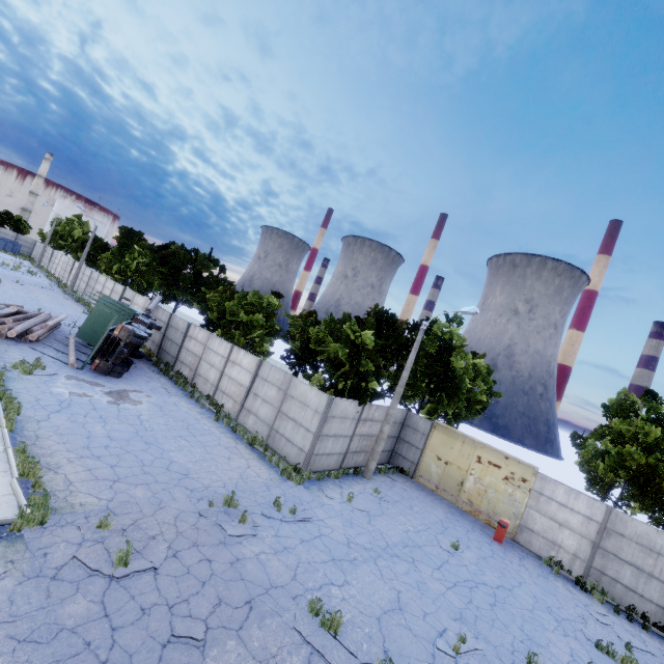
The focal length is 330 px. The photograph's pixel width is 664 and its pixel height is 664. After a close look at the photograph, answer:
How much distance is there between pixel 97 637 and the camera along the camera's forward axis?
5.62 metres

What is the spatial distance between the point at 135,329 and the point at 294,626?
1656cm

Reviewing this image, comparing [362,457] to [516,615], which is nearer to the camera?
[516,615]

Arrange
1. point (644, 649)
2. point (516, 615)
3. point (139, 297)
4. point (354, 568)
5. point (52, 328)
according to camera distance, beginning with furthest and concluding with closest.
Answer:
point (139, 297), point (52, 328), point (644, 649), point (516, 615), point (354, 568)

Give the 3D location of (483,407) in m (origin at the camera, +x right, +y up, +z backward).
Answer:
(15.14, -7.49, -33.06)

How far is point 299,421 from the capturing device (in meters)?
16.0

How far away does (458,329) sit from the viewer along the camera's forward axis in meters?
25.4

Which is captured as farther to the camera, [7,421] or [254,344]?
[254,344]

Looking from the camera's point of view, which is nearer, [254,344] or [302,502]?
[302,502]

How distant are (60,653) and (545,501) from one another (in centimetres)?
1904

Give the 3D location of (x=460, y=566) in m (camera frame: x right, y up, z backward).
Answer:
(4.80, -8.80, -12.44)

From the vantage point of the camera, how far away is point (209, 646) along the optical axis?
6.17 meters

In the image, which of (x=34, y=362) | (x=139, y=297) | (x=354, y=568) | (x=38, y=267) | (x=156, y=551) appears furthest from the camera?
(x=38, y=267)

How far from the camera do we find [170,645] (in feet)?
19.5

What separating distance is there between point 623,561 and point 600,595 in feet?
5.71

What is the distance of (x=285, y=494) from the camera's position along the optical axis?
42.0 feet

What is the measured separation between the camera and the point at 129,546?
7.26 meters

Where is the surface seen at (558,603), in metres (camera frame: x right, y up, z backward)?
(8.59, -10.28, -12.58)

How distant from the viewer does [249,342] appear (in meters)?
23.3

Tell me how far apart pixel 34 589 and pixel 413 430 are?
61.4ft

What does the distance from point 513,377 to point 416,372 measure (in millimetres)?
66678

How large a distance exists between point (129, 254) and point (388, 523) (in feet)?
128

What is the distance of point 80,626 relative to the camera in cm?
570
